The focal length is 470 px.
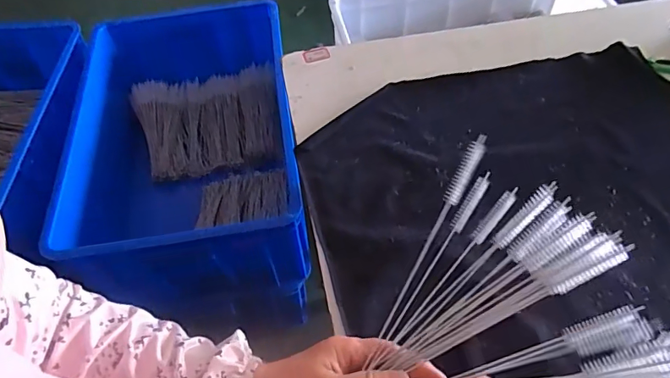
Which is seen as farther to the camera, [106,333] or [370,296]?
[370,296]

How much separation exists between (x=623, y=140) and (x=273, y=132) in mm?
746

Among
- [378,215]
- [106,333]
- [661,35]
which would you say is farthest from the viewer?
[661,35]

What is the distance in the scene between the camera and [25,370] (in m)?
0.24

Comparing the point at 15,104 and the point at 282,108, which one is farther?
the point at 15,104

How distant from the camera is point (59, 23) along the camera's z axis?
1056 mm

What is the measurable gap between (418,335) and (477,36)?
476 mm

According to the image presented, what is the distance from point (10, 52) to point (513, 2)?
119.4 cm

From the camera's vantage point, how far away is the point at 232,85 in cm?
117.2

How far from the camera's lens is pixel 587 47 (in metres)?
0.66

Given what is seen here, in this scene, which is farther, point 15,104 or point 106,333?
point 15,104

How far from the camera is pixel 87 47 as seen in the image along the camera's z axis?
1.07 metres

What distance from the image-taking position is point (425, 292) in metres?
0.36

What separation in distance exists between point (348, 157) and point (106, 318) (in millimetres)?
315

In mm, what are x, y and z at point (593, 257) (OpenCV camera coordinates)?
(172, 46, 320)

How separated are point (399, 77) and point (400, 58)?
3.1 cm

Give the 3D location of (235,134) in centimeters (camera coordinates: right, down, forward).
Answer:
(-24.1, -13.2, 113.3)

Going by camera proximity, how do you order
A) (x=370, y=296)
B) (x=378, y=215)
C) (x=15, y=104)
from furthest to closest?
1. (x=15, y=104)
2. (x=378, y=215)
3. (x=370, y=296)

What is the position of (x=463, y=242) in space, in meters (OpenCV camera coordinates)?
(0.099, 0.042, 0.370)

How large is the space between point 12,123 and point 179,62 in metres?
0.39

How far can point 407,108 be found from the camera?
0.61m

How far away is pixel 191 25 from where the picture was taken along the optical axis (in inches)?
42.62

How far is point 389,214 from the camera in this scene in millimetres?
508
